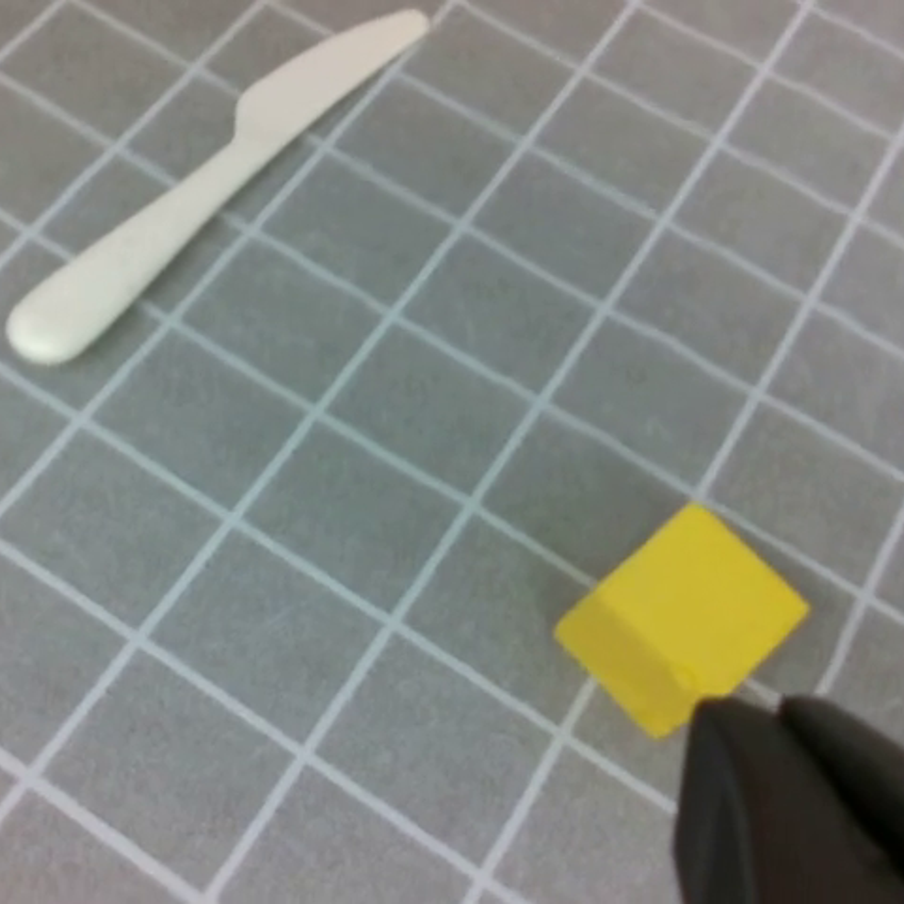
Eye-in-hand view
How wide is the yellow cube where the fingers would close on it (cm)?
4.6
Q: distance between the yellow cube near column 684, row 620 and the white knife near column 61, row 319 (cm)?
16.5
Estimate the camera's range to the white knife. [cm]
28.9
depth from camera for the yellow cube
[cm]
24.4
